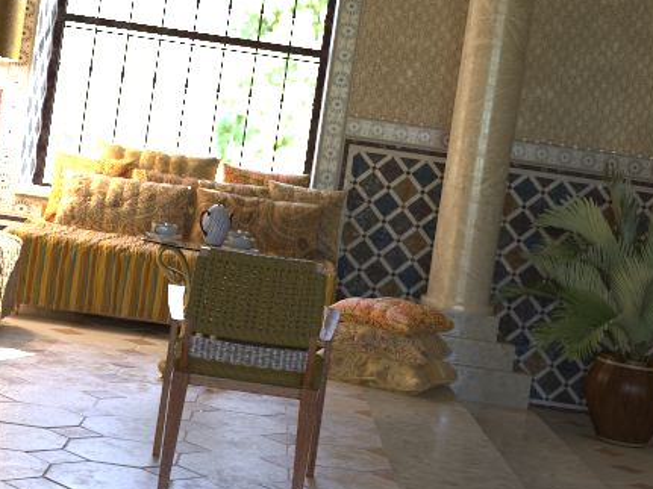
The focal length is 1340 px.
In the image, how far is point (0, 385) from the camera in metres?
8.51

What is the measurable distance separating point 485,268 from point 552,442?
7.21 ft

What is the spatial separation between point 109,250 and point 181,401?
5.09 meters

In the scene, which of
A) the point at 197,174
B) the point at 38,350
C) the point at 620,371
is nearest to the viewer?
the point at 38,350

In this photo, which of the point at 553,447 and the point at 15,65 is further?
the point at 15,65

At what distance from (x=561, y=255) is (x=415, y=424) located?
2661 millimetres

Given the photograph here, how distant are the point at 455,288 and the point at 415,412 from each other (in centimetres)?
251

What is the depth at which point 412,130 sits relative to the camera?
1285cm

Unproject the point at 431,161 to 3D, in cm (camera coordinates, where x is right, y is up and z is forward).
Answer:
(100, 80, 1288)

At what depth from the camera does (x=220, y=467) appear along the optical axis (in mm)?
7197

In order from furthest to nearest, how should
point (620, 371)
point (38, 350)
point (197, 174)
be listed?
point (197, 174)
point (620, 371)
point (38, 350)

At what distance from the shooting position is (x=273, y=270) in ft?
21.1

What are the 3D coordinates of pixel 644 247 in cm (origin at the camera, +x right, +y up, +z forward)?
(289, -2, 1223)

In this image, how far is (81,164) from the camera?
12.3 metres

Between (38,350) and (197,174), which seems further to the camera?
(197,174)

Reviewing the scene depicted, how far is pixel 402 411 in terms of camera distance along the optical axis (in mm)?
9701

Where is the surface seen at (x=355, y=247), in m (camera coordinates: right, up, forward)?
(0.28, -0.03, 12.91)

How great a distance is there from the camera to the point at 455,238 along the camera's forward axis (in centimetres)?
1204

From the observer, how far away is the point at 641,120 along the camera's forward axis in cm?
1292

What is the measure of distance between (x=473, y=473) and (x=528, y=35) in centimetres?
531

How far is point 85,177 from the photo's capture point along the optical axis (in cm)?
1208

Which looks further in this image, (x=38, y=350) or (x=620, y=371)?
(x=620, y=371)

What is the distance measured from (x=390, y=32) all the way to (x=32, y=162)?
12.6 ft
